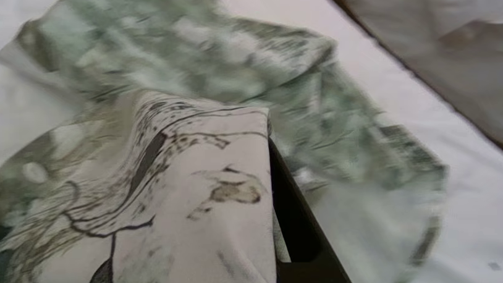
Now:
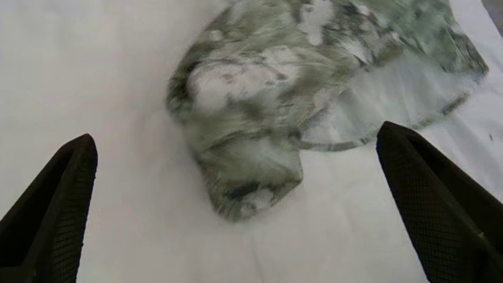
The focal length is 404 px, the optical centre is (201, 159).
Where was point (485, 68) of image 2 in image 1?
[442, 167]
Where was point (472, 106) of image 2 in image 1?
[448, 227]
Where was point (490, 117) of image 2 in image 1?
[478, 231]
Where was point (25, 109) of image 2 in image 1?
out of view
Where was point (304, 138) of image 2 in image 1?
out of view
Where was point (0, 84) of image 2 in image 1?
out of view
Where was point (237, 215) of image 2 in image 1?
out of view
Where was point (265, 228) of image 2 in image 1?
out of view
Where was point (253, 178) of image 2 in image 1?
out of view
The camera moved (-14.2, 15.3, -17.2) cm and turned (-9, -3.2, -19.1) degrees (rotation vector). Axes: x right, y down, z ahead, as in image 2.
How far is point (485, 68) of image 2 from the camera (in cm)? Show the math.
In image 1: (442, 167)
Lens distortion: small
With the camera's turn undone = (442, 167) rotated by (9, 3.2, 19.1) degrees = (466, 189)
Shift in y = 189 - 68 = 121 px
Pixels from centre = 189 - 159 = 30 px
Depth = (focal length * move down - pixels from centre * move ahead) / shift = (404 * 15.3 - 30 * (-17.2)) / 121 = (6181.2 - (-516)) / 121 = 6697.2 / 121 = 55.3 cm
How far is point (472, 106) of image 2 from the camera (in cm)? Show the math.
In image 1: (448, 227)
Lens distortion: small
With the camera's turn undone = (448, 227) rotated by (9, 3.2, 19.1) degrees = (446, 246)
Shift in y = 246 - 106 = 140 px
Pixels from centre = 246 - 159 = 87 px
Depth = (focal length * move down - pixels from centre * move ahead) / shift = (404 * 15.3 - 87 * (-17.2)) / 140 = (6181.2 - (-1496.4)) / 140 = 7677.6 / 140 = 54.8 cm
